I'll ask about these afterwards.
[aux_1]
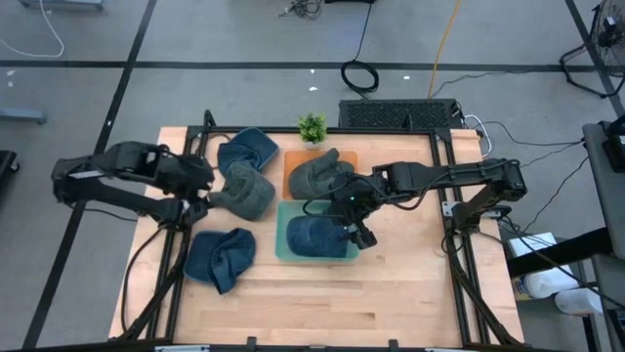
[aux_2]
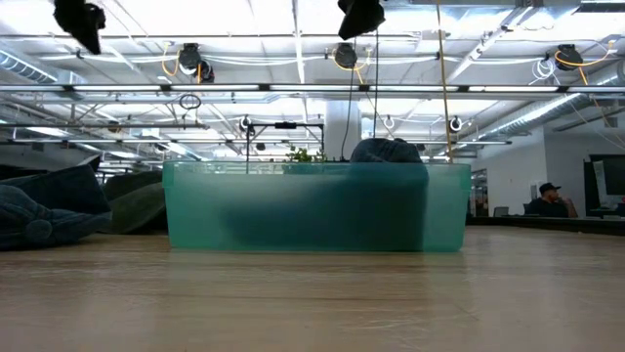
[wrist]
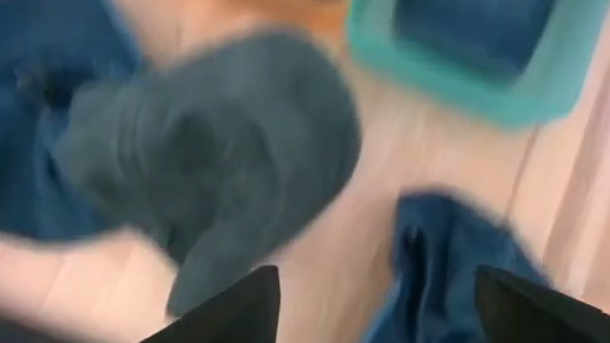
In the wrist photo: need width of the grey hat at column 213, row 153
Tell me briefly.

Best guess: 7.7 inches.

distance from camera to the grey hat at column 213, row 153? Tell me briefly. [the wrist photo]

I'd estimate 10.7 inches.

